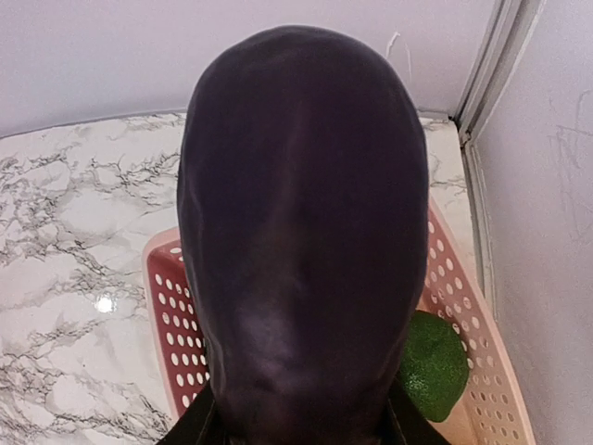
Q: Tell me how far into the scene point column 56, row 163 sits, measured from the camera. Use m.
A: Estimated at 0.388 m.
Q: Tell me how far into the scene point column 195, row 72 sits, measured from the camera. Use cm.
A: About 34.7 cm.
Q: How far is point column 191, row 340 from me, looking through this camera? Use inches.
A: Roughly 9.1 in.
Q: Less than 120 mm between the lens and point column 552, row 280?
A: No.
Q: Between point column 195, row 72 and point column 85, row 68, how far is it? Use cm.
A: About 16.3 cm apart.
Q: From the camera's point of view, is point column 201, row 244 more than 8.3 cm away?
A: No.
